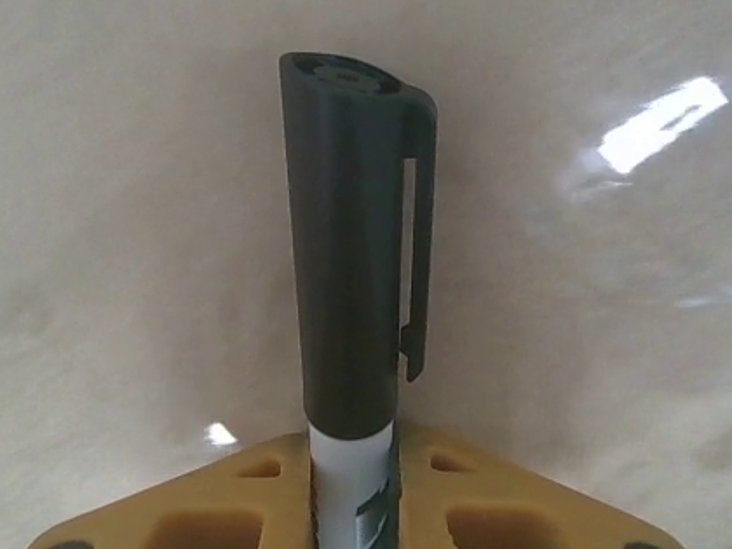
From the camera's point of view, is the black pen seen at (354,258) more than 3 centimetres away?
Yes.
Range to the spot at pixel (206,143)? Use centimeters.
The spot at pixel (206,143) has a depth from the camera of 7.1 centimetres.
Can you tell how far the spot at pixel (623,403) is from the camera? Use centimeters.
The spot at pixel (623,403) appears at a camera distance of 8.8 centimetres.
